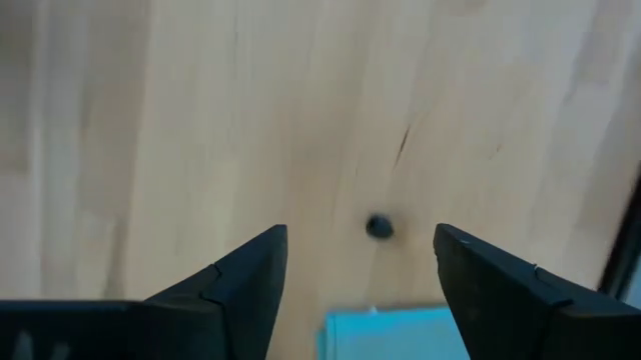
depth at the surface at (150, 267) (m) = 0.30
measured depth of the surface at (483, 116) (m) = 0.30
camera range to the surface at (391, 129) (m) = 0.30
